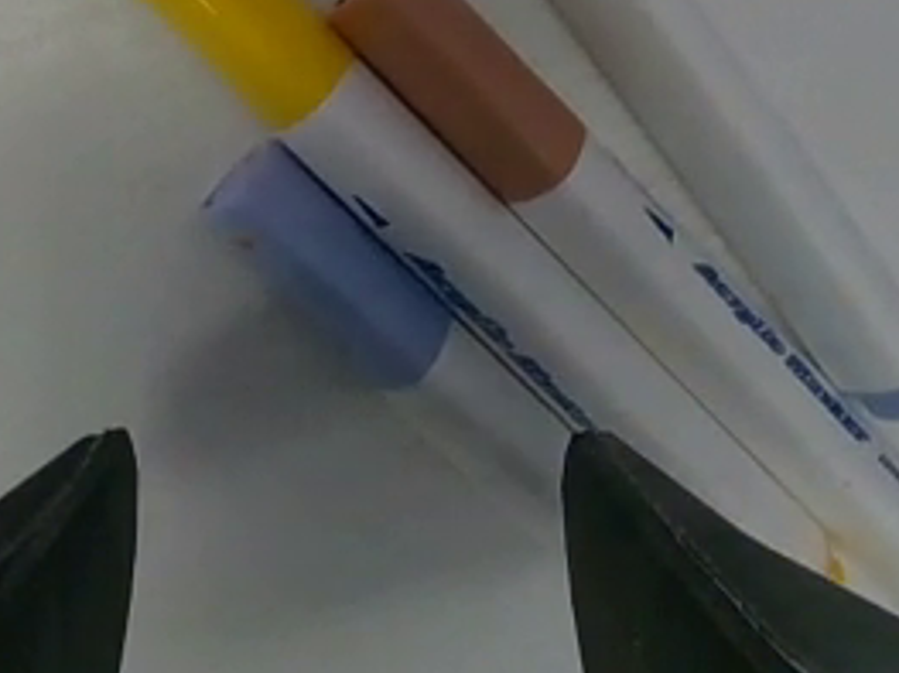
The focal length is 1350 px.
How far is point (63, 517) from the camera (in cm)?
11.3
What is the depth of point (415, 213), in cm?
15.0
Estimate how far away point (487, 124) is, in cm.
14.9
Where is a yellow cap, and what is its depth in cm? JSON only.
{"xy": [230, 1], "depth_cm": 14.2}
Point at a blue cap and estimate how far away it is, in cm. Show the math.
Pixel: (319, 257)
Endpoints: (232, 170), (430, 368)
Apparent span = √((430 - 232)² + (368 - 170)²) = 280 px
True span ≈ 3.2 cm
Depth = focal length × true span / apparent span = 1350 × 3.2 / 280 = 15.4 cm
